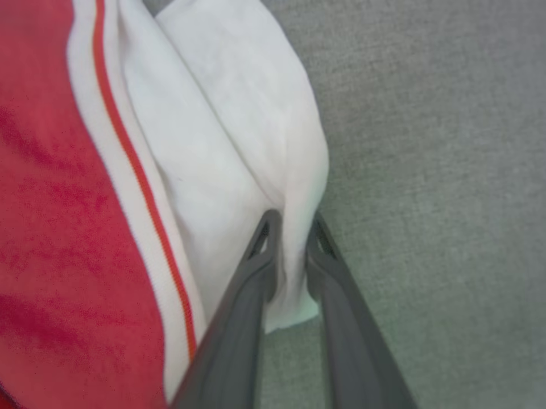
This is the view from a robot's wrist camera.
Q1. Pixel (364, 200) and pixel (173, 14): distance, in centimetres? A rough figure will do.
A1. 10 centimetres.

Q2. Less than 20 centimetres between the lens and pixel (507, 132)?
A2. Yes.

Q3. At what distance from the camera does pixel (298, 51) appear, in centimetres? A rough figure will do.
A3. 10 centimetres.

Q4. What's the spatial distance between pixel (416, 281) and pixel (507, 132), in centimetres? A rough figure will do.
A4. 7 centimetres.

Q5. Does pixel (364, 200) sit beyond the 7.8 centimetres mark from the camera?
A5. Yes.

